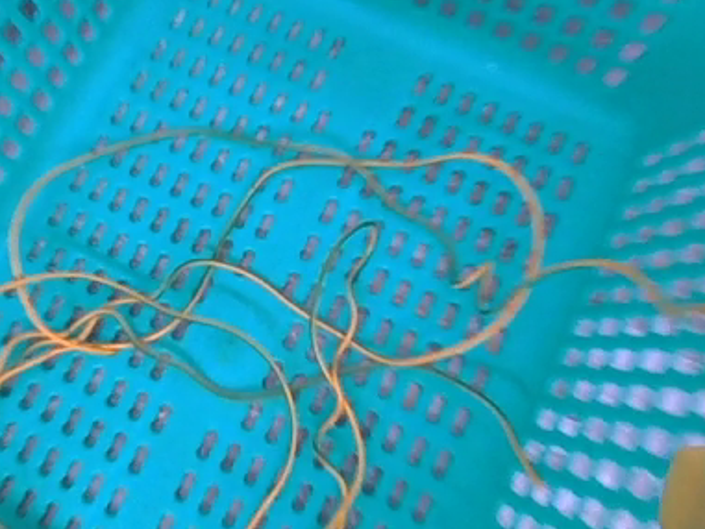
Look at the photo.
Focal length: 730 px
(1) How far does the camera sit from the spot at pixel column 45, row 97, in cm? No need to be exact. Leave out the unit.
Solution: 25
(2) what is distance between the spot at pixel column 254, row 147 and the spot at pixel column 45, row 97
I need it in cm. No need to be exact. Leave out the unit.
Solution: 8
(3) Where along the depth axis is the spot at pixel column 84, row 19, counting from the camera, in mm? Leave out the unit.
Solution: 256
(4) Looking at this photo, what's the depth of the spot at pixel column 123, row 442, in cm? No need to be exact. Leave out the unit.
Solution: 25
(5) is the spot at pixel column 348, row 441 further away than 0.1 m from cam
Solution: yes
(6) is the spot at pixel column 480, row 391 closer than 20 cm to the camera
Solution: no
